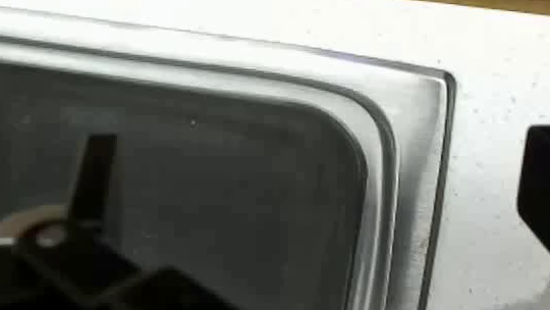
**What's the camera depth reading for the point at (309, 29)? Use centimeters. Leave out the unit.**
50.2

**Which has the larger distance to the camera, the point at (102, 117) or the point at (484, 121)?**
point at (102, 117)

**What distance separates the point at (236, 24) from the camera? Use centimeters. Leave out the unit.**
50.5

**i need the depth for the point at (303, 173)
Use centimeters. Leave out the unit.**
64.9

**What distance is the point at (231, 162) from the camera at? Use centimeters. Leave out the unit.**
65.6

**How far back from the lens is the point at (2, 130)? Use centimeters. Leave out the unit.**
66.1

